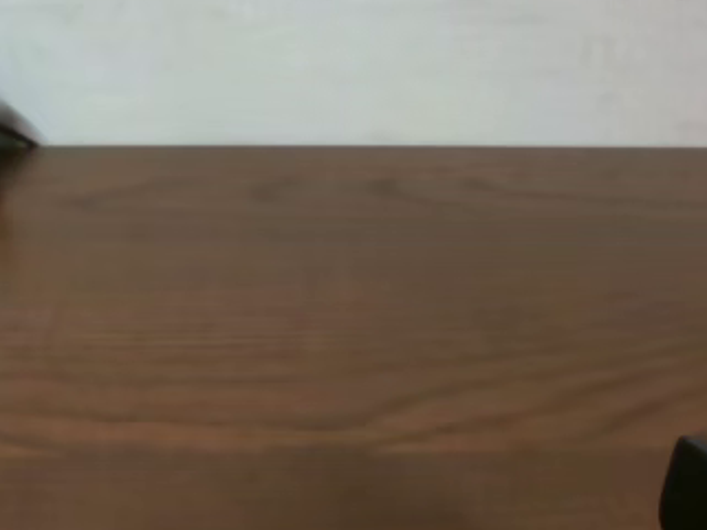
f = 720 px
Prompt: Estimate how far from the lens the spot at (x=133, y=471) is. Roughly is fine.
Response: 0.29 m

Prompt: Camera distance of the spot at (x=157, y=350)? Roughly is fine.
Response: 0.36 m

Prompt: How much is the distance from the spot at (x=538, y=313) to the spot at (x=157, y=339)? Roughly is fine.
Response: 0.21 m

